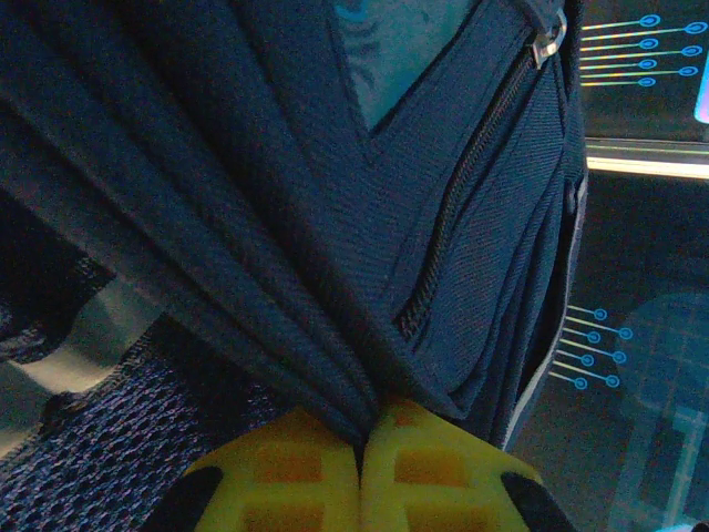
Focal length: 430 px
Between the point at (668, 118) and the point at (612, 170), the greater distance from the camera belongs to the point at (612, 170).
The point at (616, 264) has a depth from the camera of 67.0 cm.
Depth-wise, of the point at (294, 238) and the point at (667, 346), the nearer is the point at (294, 238).
The point at (616, 264) lies at a distance from the point at (324, 435) of about 72.8 cm.
Seen from the camera, the point at (324, 435) lies at a depth of 7.4 cm.
